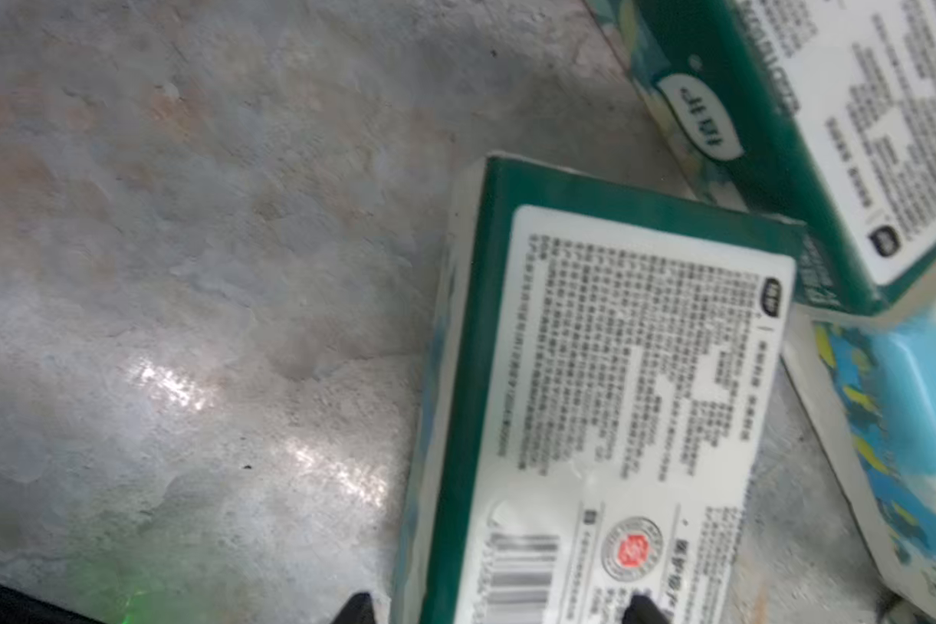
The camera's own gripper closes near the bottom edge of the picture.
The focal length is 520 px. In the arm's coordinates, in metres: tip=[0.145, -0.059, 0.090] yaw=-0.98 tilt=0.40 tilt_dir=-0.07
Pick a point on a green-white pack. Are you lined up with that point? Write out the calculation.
Green-white pack: at (609, 408)
Going straight down, the gripper lands at: (467, 520)
Error right in the picture: about 0.036 m
Error up in the picture: about 0.024 m
Picture right, in the arm's axes = (cos(yaw), sin(yaw)) = (cos(-0.98), sin(-0.98)) = (0.557, -0.830)
Picture up, in the arm's axes = (-sin(yaw), cos(yaw)) = (0.830, 0.557)
Move = error right * picture right + error up * picture up = 0.036 * (0.557, -0.830) + 0.024 * (0.830, 0.557) = (0.040, -0.017) m
Goal = tip + move = (0.145, -0.059) + (0.040, -0.017) = (0.185, -0.076) m
Distance to move = sqrt(0.040^2 + (-0.017)^2) = 0.043 m
Lined up (within 0.02 m)? 0.043 >= 0.02, so no
